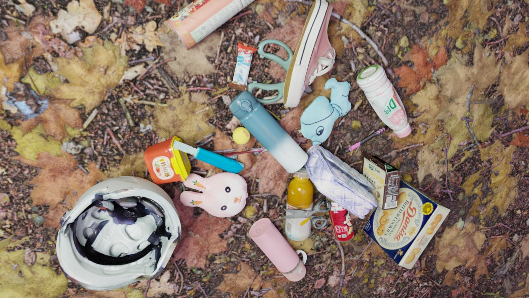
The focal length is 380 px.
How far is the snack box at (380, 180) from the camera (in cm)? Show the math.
Edge pixels: (362, 151), (395, 207)
Physical size ≈ 16.8 cm
Apparent size = sqrt((395 - 362)^2 + (207 - 151)^2) = 65 px
Depth = focal length * physical size / apparent size = 380 * 16.8 / 65 = 98.2 cm
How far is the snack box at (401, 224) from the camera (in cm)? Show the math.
Edge pixels: (425, 194), (386, 252)
Physical size ≈ 18.5 cm
Apparent size = sqrt((425 - 386)^2 + (252 - 194)^2) = 70 px
Depth = focal length * physical size / apparent size = 380 * 18.5 / 70 = 100.4 cm
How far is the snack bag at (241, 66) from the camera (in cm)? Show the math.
Edge pixels: (248, 44), (236, 89)
Physical size ≈ 10.0 cm
Apparent size = sqrt((248 - 236)^2 + (89 - 44)^2) = 47 px
Depth = focal length * physical size / apparent size = 380 * 10.0 / 47 = 80.9 cm
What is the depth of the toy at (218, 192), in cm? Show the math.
Edge pixels: (180, 195), (248, 195)
Physical size ≈ 16.1 cm
Apparent size = 248 - 180 = 68 px
Depth = focal length * physical size / apparent size = 380 * 16.1 / 68 = 90.0 cm
